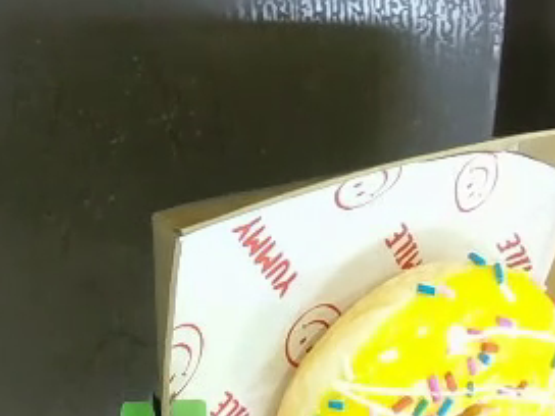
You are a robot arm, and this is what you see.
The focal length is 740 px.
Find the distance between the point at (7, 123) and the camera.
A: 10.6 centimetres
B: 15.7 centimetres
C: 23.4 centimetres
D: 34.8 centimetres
C
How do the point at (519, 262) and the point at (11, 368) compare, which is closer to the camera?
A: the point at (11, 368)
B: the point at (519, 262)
B
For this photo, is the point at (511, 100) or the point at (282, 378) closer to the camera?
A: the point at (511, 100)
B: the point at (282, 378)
B
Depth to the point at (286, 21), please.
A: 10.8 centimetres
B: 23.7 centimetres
B
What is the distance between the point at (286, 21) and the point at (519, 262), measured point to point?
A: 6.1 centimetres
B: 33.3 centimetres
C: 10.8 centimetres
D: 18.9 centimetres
C
